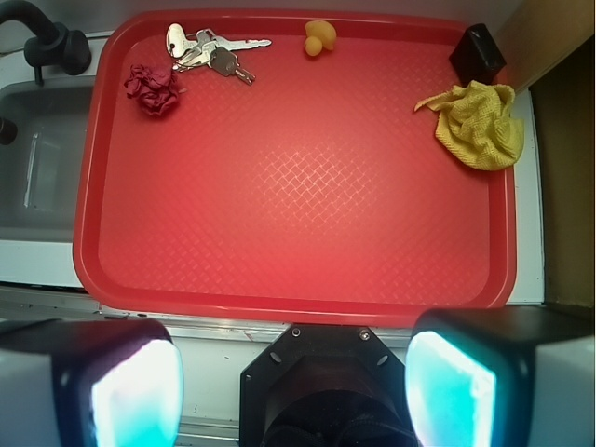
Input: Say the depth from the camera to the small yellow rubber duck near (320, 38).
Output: roughly 0.300 meters
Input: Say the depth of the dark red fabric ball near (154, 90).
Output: roughly 0.296 meters
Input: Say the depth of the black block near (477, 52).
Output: roughly 0.269 meters
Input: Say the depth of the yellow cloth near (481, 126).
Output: roughly 0.258 meters
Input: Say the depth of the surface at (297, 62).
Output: roughly 0.315 meters
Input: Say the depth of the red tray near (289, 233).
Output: roughly 0.296 meters
